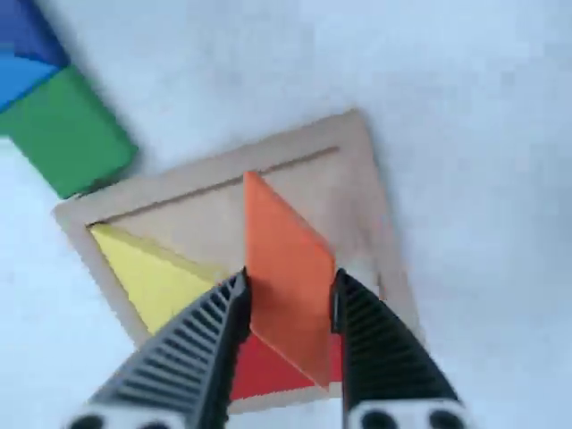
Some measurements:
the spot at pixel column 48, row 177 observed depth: 14.6 centimetres.
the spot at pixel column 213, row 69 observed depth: 13.7 centimetres.
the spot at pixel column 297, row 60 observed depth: 13.4 centimetres.
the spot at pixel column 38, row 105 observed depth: 13.6 centimetres.
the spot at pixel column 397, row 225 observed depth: 15.4 centimetres.
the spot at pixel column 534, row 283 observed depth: 16.5 centimetres.
